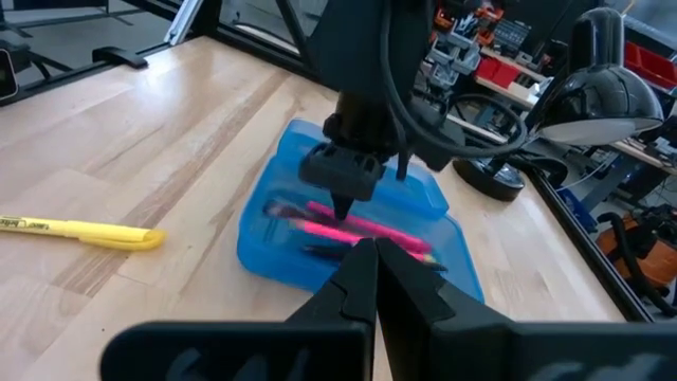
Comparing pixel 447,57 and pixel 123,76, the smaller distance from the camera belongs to pixel 123,76.
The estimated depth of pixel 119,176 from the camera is 11.6 inches.
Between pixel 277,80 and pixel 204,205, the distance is 14.2 inches.
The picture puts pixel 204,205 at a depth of 12.0 inches.
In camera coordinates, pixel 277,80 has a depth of 23.7 inches.
